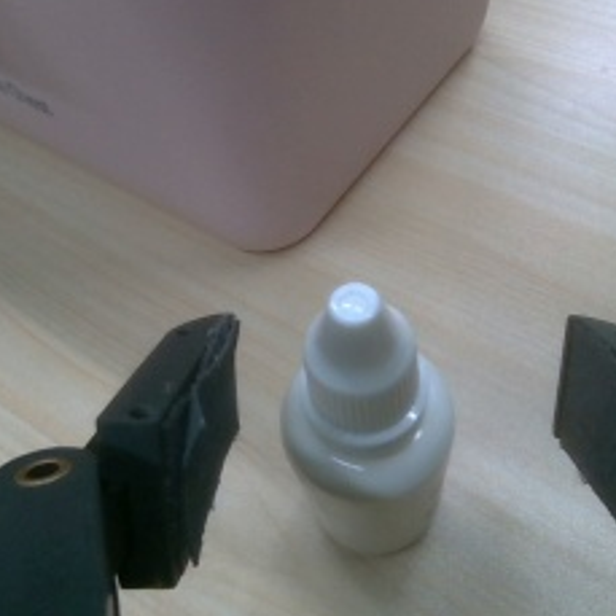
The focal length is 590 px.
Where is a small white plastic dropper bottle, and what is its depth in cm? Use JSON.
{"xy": [369, 412], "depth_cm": 8.9}
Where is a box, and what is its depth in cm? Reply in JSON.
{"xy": [232, 98], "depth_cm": 13.5}
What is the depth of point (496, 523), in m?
0.139
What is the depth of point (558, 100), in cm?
20.9
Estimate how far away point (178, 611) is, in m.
0.135
